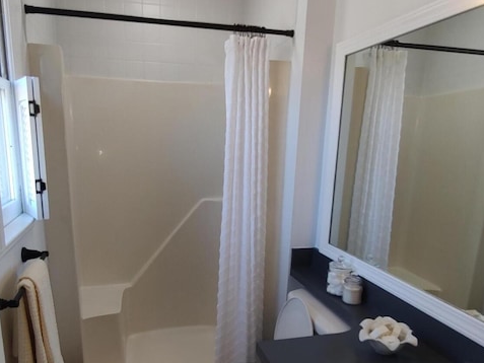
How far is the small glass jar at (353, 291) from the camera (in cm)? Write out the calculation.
Edges: (354, 273), (350, 305)
Actual span ≈ 12.8 cm
Span in pixels = √((354 - 350)² + (305 - 273)²) = 32 px
Focal length ≈ 380 px
Distance from the camera = focal length · actual span / span in pixels = 380 · 12.8 / 32 = 152.0 cm
